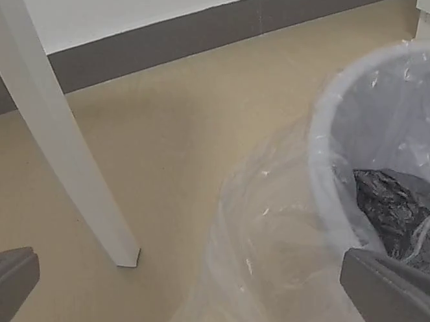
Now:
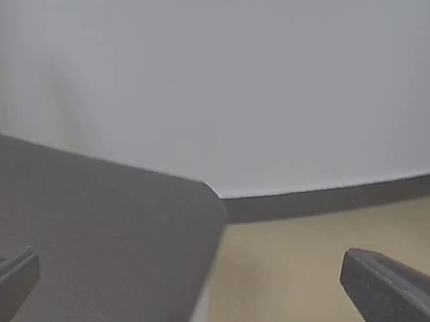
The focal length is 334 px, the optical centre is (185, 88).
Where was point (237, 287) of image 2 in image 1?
[167, 126]
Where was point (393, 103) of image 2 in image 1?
out of view
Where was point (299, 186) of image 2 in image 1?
out of view
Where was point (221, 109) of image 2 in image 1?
out of view
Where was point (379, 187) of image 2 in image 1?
out of view
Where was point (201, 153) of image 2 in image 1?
out of view
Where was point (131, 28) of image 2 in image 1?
out of view
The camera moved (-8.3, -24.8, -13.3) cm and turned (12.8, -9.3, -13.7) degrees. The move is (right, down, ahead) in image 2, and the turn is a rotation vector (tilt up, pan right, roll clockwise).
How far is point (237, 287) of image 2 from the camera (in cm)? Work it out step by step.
Match in image 1: (167, 126)
Lens distortion: too large to triangulate
Depth ≈ 65.0 cm
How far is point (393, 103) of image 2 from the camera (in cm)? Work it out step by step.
Match in image 1: out of view, so can't triangulate
Depth ≈ 72.5 cm
